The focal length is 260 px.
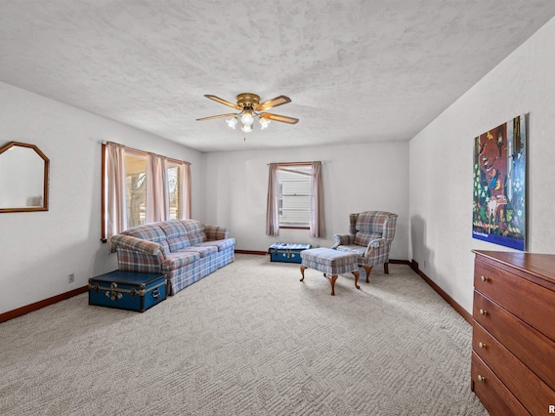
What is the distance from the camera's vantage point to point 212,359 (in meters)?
2.21

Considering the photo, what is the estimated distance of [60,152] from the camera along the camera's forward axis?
3.37 metres

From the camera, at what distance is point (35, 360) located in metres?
2.12

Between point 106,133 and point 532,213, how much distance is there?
514cm

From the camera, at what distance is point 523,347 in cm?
138

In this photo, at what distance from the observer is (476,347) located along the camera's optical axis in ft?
5.99

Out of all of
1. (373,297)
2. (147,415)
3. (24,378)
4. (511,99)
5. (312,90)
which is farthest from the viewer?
(373,297)

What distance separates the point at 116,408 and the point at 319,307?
2.28 metres

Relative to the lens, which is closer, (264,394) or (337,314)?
(264,394)

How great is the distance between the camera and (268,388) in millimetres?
1890

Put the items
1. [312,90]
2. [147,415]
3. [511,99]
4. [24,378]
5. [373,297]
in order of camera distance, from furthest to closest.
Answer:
[373,297]
[312,90]
[511,99]
[24,378]
[147,415]

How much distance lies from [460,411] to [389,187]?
4.66 meters

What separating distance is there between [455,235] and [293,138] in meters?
3.27

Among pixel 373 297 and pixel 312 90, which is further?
pixel 373 297

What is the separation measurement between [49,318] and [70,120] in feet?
8.31

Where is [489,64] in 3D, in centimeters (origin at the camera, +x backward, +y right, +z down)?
(-250, 194, -131)

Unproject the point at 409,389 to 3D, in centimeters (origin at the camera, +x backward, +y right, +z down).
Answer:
(-191, 93, 129)

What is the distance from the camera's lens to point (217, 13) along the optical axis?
1.77 meters

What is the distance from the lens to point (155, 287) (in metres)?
3.33

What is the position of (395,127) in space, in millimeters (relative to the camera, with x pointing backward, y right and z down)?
(-4634, 2021, -1392)

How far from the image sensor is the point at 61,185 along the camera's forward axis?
11.2 feet

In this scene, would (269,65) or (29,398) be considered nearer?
(29,398)

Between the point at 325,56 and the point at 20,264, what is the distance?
13.1 feet
